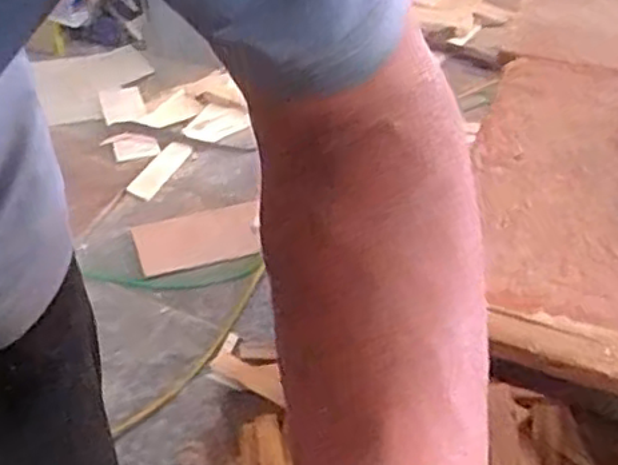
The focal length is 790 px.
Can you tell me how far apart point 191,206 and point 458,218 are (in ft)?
4.771

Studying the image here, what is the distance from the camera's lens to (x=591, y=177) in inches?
19.35

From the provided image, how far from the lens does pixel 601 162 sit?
0.500 meters

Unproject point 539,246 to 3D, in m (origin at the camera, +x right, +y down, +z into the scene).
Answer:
(0.122, 0.008, 0.445)

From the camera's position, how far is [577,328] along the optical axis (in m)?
0.392

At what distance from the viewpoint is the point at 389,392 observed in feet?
0.806

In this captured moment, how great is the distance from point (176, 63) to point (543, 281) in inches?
67.41

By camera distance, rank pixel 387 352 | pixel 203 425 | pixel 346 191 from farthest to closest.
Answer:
pixel 203 425
pixel 346 191
pixel 387 352

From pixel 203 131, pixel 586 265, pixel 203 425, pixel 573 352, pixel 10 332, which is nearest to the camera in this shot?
pixel 573 352

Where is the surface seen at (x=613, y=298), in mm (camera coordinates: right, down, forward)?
(146, 32, 410)

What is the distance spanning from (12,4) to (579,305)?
305 mm

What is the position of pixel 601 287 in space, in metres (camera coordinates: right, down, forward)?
(0.143, 0.028, 0.415)

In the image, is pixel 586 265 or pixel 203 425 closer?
pixel 586 265

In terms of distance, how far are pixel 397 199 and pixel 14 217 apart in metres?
0.265

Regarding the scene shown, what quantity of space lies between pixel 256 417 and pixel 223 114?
81.6cm

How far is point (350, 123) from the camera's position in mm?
287

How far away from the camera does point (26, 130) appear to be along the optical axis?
44.3 cm

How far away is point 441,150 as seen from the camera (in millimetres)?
297

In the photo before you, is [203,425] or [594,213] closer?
[594,213]

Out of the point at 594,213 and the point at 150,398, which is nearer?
the point at 594,213

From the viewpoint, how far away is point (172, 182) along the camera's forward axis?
5.674ft

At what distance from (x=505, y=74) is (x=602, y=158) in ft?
0.307

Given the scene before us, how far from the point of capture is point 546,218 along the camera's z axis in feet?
1.528
